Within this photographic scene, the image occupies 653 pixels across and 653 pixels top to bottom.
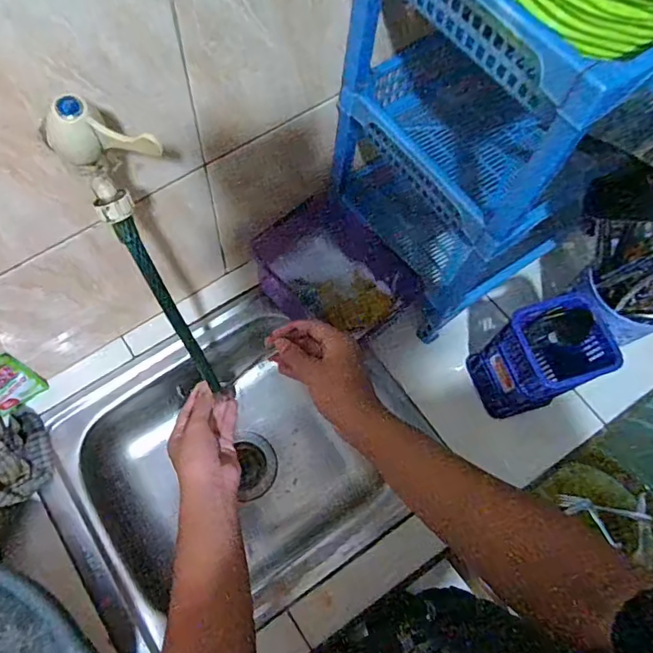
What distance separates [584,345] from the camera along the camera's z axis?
666 mm

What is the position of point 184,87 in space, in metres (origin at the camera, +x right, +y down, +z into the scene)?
(-0.137, -0.224, 0.479)

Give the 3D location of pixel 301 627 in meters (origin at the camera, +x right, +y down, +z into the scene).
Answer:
(-0.034, 0.372, 0.611)

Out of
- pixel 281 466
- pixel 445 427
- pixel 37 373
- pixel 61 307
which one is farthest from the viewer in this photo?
pixel 445 427

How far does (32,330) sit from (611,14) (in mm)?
661

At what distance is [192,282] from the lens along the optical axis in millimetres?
758

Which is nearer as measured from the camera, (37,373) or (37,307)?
(37,307)

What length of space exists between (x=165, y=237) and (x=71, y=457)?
34.4 cm

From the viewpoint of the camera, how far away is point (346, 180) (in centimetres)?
72.9

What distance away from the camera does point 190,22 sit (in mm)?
432

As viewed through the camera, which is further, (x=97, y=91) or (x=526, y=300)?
(x=526, y=300)

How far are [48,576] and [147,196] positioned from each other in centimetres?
49.1

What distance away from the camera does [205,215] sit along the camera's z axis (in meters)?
0.650

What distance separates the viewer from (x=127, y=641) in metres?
0.600

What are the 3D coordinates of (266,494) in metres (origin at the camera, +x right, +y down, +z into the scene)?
(-0.099, 0.270, 0.796)

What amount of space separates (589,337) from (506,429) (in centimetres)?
27.3

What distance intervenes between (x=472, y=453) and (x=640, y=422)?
1.158 ft

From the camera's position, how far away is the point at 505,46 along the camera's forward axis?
42.9cm

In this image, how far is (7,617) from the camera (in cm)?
53.2

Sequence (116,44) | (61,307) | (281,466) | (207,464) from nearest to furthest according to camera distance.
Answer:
1. (116,44)
2. (207,464)
3. (61,307)
4. (281,466)

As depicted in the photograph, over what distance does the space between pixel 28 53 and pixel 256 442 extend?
0.613m

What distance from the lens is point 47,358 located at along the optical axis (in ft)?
2.211

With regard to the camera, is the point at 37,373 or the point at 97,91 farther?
the point at 37,373
